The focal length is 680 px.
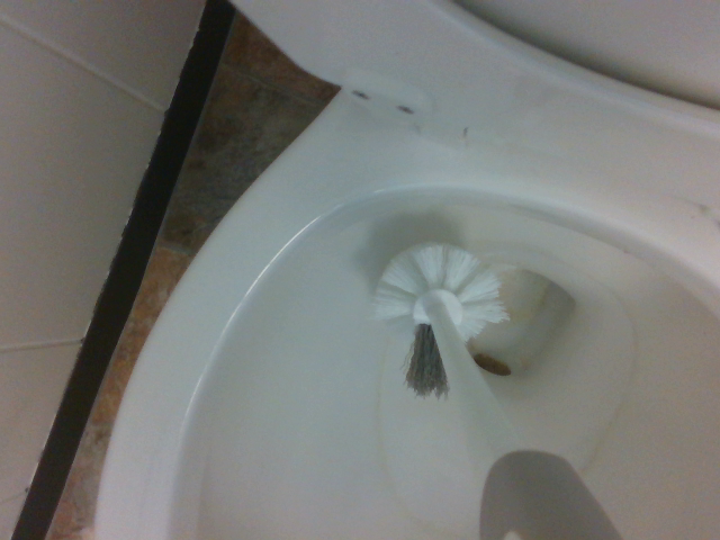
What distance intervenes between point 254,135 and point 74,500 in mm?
402

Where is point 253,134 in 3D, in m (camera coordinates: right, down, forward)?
(-0.104, -0.135, 0.679)

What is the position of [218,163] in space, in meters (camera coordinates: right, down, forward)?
(-0.140, -0.106, 0.684)

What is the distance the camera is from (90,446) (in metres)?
0.679

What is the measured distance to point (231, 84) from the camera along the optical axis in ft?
2.251

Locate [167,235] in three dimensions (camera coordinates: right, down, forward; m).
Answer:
(-0.192, -0.034, 0.687)

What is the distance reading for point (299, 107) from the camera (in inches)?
26.75

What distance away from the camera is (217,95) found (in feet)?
2.253

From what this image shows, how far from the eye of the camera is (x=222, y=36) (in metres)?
0.683

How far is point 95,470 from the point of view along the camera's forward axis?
0.673 m

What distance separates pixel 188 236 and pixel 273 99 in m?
0.162

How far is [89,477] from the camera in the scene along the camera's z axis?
67.8 cm

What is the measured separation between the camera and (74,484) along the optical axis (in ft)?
2.229

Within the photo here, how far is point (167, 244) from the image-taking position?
68.6 centimetres
